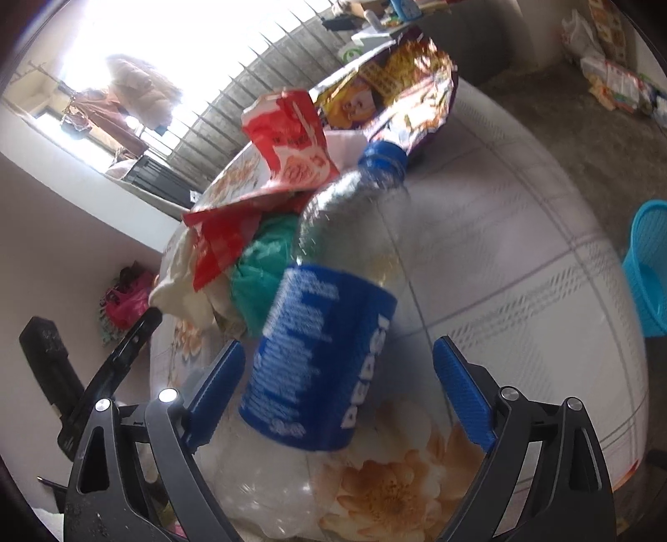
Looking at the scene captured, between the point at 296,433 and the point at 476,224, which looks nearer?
the point at 296,433

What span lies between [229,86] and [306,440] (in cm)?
237.2

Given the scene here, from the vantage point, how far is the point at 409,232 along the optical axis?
0.180 m

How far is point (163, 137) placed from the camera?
164.3 centimetres

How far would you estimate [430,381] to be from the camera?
0.132m

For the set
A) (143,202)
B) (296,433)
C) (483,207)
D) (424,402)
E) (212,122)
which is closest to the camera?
(296,433)

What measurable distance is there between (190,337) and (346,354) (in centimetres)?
26.9

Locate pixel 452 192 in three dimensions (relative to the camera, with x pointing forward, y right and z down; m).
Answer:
(0.173, 0.083, -0.062)

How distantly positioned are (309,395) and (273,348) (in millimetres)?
26

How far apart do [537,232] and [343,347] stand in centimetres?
13.9

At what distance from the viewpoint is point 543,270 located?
0.389 feet

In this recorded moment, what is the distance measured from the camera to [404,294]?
0.537 feet

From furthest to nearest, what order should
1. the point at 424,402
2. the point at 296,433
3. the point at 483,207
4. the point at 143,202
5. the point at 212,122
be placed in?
the point at 212,122 > the point at 143,202 > the point at 483,207 > the point at 424,402 > the point at 296,433

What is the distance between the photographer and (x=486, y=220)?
0.151m

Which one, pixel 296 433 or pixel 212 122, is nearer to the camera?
pixel 296 433

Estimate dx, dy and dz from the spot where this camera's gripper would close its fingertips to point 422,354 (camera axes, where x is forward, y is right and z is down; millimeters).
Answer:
(12, 46, 10)

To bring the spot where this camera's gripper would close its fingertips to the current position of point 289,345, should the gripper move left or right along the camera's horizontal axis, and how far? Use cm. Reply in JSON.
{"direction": "left", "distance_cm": 2.4}

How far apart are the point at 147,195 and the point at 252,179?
4.134 ft

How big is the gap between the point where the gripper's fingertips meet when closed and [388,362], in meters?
0.038

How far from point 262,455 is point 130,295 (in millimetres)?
1303

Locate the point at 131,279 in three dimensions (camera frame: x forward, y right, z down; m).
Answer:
(1.012, -1.112, 0.023)

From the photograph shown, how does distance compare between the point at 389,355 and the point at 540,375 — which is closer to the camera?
the point at 540,375

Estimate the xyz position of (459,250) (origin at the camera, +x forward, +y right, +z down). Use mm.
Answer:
(154, 76, -16)

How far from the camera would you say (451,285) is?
14.9 cm

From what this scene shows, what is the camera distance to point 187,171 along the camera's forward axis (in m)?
2.006

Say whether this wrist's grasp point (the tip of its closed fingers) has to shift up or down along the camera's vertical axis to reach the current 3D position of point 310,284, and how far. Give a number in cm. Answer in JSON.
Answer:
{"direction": "up", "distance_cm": 3.3}

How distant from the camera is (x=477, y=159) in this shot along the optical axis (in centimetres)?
17.1
